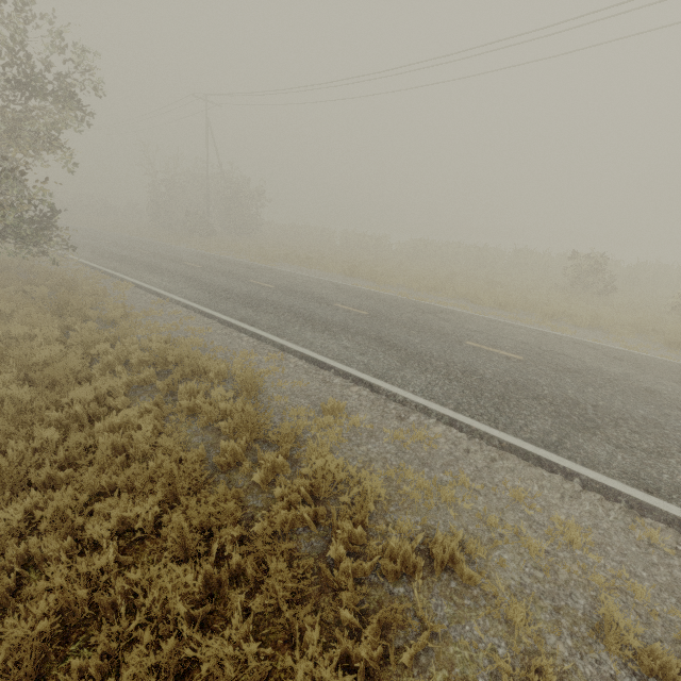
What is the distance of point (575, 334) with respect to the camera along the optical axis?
11734mm

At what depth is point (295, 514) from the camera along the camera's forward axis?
163 inches

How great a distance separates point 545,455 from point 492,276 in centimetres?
1713

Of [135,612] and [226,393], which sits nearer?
[135,612]

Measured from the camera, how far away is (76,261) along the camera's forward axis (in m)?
18.4

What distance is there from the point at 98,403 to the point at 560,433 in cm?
857

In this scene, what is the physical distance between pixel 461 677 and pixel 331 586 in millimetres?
1368

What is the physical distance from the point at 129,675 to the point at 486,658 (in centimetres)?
297

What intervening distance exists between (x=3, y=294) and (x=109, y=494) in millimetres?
10520

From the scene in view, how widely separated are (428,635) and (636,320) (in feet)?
46.0

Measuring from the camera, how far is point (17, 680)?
2.77 meters

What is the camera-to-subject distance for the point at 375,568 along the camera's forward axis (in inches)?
149

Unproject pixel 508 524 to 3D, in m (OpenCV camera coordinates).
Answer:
(2.11, 2.32, 4.30)

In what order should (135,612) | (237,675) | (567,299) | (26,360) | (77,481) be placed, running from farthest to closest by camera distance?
(567,299) → (26,360) → (77,481) → (135,612) → (237,675)

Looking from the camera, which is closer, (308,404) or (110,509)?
(110,509)

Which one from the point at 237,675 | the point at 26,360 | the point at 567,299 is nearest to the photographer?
the point at 237,675

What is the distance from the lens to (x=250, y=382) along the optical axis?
22.0 ft

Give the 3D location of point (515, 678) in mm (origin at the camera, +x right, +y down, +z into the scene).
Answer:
(1520, 2934, 2957)

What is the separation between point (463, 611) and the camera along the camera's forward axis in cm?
342

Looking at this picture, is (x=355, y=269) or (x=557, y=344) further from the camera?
(x=355, y=269)

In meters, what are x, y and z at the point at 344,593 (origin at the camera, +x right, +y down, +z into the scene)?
(0.04, 2.45, 3.30)

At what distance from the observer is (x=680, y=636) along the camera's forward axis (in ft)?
10.7
